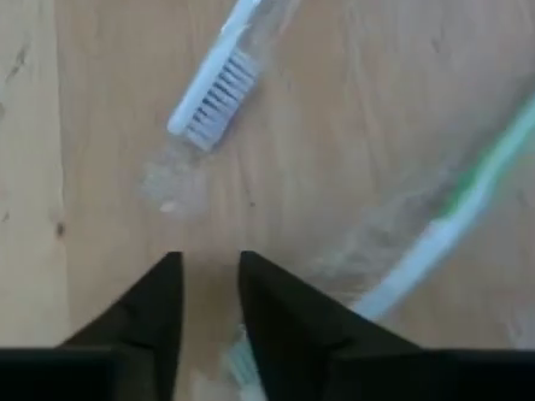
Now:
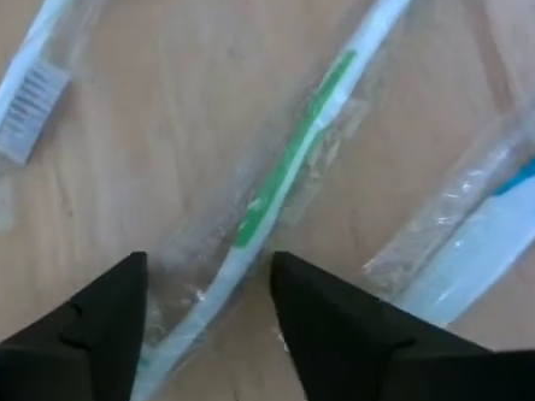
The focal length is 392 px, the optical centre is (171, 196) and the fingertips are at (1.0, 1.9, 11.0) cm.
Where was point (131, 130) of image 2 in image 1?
[319, 122]
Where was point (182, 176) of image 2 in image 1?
[372, 170]
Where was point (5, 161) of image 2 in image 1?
[192, 147]
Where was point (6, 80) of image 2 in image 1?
[204, 69]
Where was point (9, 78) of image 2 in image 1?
[207, 68]
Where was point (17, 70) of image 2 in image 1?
[216, 60]
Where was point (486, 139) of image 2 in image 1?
out of view
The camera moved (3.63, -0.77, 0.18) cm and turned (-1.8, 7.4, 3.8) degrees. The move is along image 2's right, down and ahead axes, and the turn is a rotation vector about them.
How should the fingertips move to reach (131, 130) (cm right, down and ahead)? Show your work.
In image 1: (319, 122)
Lens distortion: small
With the camera's turn undone = (319, 122) rotated by (1.8, -7.4, -3.8) degrees = (259, 105)
Disparity in x = 259 − 131 = 128 px
Pixels from centre = 259 − 171 = 88 px
Depth = (focal length × move right − pixels from centre × move ahead) ÷ disparity = (392 × 3.63 − 88 × 0.18) ÷ 128 = (1422.96 − 15.84) ÷ 128 = 1407.12 ÷ 128 = 11.0 cm
Right of the camera = (x − centre x) × depth ÷ focal length = (131 − 171) × 11.0 ÷ 392 = -1.1 cm
Down from the camera = (y − centre y) × depth ÷ focal length = (130 − 196) × 11.0 ÷ 392 = -1.9 cm
From the fingertips = (right, down, depth) − fingertips = (-1.1, -1.9, 11.0) − (1.0, 1.9, 11.0) = (-2.1, -3.8, 0.0) cm
Between the fingers? no
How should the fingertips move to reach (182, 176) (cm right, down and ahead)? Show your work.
In image 1: (372, 170)
Lens distortion: small
With the camera's turn undone = (372, 170) rotated by (1.8, -7.4, -3.8) degrees = (310, 148)
Disparity in x = 310 − 182 = 128 px
Pixels from centre = 310 − 171 = 139 px
Depth = (focal length × move right − pixels from centre × move ahead) ÷ disparity = (392 × 3.63 − 139 × 0.18) ÷ 128 = (1422.96 − 25.02) ÷ 128 = 1397.94 ÷ 128 = 10.9 cm
Right of the camera = (x − centre x) × depth ÷ focal length = (182 − 171) × 10.9 ÷ 392 = 0.3 cm
Down from the camera = (y − centre y) × depth ÷ focal length = (176 − 196) × 10.9 ÷ 392 = -0.6 cm
From the fingertips = (right, down, depth) − fingertips = (0.3, -0.6, 10.9) − (1.0, 1.9, 11.0) = (-0.7, -2.5, -0.1) cm
Between the fingers? no
